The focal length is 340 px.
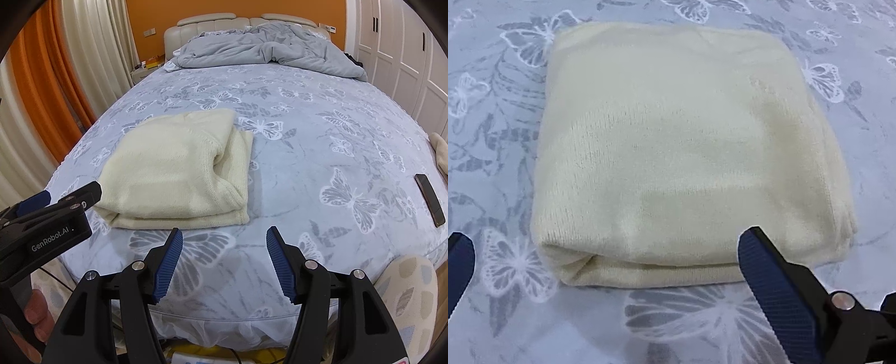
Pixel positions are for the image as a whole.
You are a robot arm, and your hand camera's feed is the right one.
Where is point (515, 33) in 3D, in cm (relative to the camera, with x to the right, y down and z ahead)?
(-20.6, -19.9, 38.7)

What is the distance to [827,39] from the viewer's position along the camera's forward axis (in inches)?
17.81

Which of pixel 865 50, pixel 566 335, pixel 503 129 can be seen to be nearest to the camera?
pixel 566 335

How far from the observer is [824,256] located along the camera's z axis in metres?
0.24

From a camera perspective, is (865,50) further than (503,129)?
Yes

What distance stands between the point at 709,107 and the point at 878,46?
17.59 inches

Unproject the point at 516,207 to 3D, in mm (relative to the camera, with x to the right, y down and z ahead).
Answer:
(-122, 22, 249)

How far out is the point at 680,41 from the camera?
0.934ft

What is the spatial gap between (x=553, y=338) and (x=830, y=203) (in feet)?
0.67

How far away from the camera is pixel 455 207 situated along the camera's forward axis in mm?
239

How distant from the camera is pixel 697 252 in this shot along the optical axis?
212mm

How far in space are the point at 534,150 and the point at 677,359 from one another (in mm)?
210

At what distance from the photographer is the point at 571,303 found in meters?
0.21

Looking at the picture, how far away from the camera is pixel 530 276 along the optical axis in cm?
22.1

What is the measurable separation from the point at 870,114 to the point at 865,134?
4.2 centimetres

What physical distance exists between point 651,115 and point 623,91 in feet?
0.09

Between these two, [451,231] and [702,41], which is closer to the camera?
[451,231]

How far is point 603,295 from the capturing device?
0.22m

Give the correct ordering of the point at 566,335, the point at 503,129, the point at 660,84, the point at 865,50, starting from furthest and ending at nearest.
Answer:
the point at 865,50
the point at 503,129
the point at 660,84
the point at 566,335

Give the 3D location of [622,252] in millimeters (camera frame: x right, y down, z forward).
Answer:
(-28, 42, 200)

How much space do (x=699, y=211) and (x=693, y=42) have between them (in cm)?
16.0

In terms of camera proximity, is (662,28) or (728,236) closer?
(728,236)

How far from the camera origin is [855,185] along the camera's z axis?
0.30 meters
